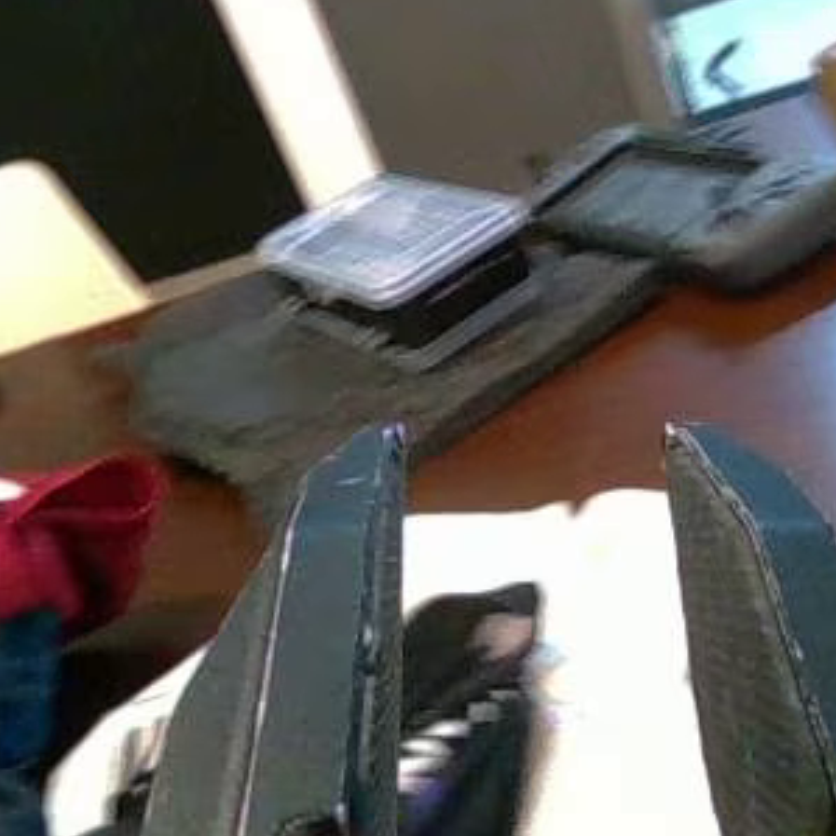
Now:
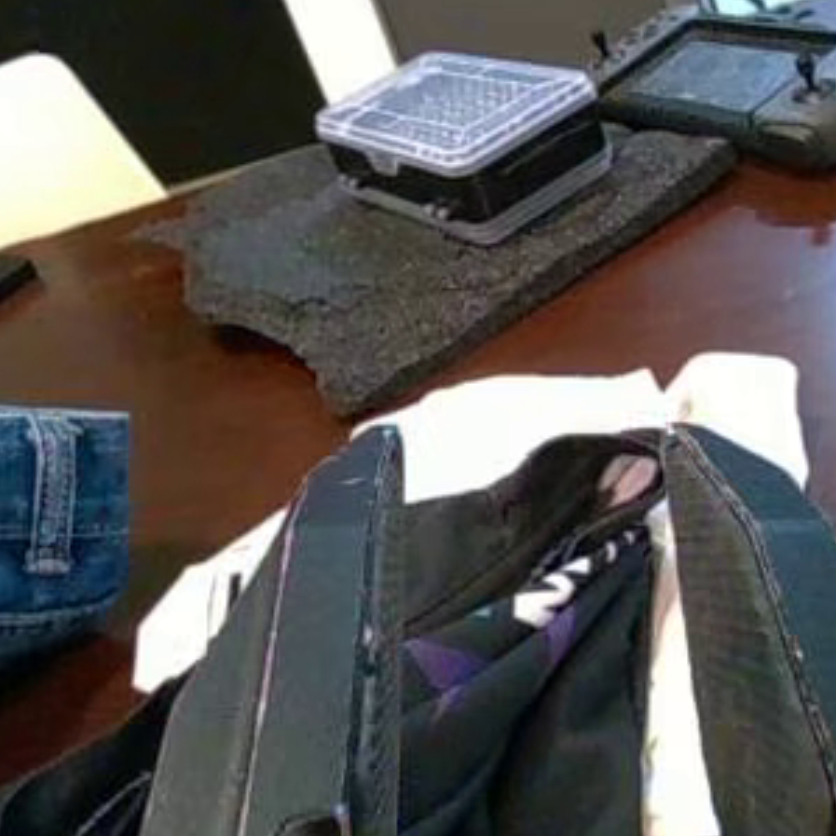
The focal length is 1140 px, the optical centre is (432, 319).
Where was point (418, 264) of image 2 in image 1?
[352, 391]
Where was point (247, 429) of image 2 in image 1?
[183, 559]
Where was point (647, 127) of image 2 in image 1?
[580, 249]
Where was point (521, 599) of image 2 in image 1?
hidden
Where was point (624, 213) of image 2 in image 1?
[551, 339]
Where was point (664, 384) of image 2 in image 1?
[574, 516]
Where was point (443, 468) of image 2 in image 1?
hidden
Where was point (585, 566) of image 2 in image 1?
[454, 725]
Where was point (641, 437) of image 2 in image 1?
[517, 591]
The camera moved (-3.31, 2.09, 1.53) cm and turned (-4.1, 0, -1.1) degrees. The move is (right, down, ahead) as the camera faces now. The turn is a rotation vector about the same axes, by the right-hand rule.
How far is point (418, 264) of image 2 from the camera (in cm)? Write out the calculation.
Match in image 1: (352, 391)
Lens distortion: small
Corrected for the turn = (352, 391) rotated by (4.1, 0, 1.1) degrees = (352, 308)
Parallax in x = 352 - 418 = -66 px
Pixels from centre = 352 - 432 = -80 px
Depth = (focal length * move right - pixels from centre * move ahead) / parallax = (1140 * (-3.31) - (-80) * 1.53) / (-66) = (-3773.4 - (-122.4)) / (-66) = -3651 / (-66) = 55.3 cm
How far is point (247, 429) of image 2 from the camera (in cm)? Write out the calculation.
Match in image 1: (183, 559)
Lens distortion: small
Corrected for the turn = (183, 559) rotated by (4.1, 0, 1.1) degrees = (182, 470)
Parallax in x = 182 - 247 = -65 px
Pixels from centre = 182 - 432 = -250 px
Depth = (focal length * move right - pixels from centre * move ahead) / parallax = (1140 * (-3.31) - (-250) * 1.53) / (-65) = (-3773.4 - (-382.5)) / (-65) = -3390.9 / (-65) = 52.2 cm
